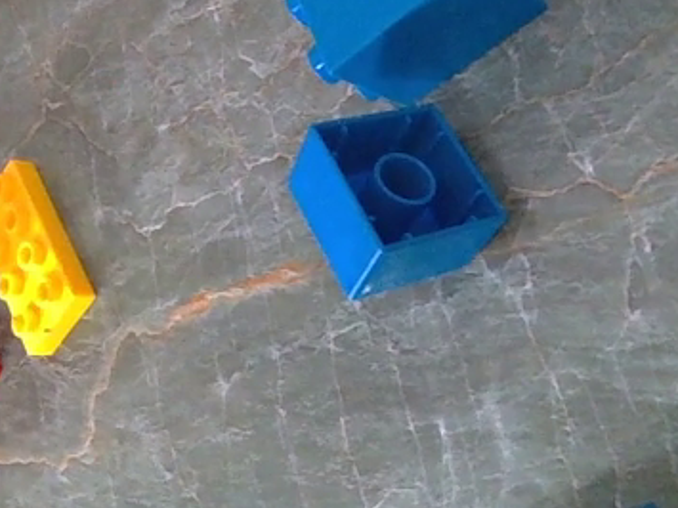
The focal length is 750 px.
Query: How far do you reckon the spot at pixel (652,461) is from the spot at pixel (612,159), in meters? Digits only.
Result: 0.059
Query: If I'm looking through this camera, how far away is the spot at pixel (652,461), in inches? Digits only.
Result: 5.5
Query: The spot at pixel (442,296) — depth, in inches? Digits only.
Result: 6.7
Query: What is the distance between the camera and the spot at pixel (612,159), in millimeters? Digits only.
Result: 150
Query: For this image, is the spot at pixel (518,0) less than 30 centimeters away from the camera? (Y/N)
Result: Y.
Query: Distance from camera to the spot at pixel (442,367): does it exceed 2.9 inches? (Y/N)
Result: Y.
